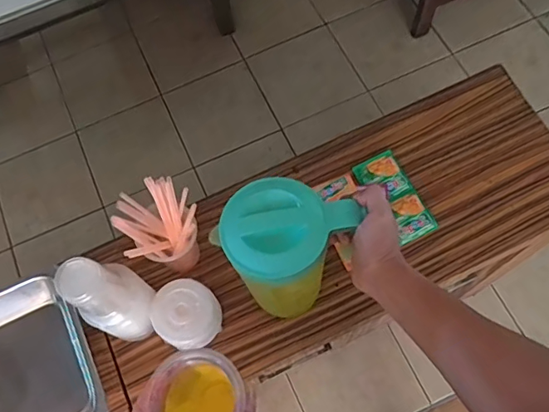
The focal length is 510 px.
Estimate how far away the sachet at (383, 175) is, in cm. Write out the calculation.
Opposite edges: (371, 157), (394, 201)
Physical span ≈ 8.1 cm
Span in the image = √((394 - 371)² + (201 - 157)²) = 50 px
Depth = focal length · physical span / span in the image = 510 · 8.1 / 50 = 82.6 cm
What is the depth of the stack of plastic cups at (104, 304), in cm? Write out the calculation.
Opposite edges: (53, 278), (152, 324)
Physical span ≈ 14.9 cm
Span in the image = √((152 - 53)² + (324 - 278)²) = 109 px
Depth = focal length · physical span / span in the image = 510 · 14.9 / 109 = 69.7 cm
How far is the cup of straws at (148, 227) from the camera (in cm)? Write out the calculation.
Opposite edges: (169, 177), (169, 267)
Physical span ≈ 13.2 cm
Span in the image = 267 - 177 = 90 px
Depth = focal length · physical span / span in the image = 510 · 13.2 / 90 = 74.8 cm
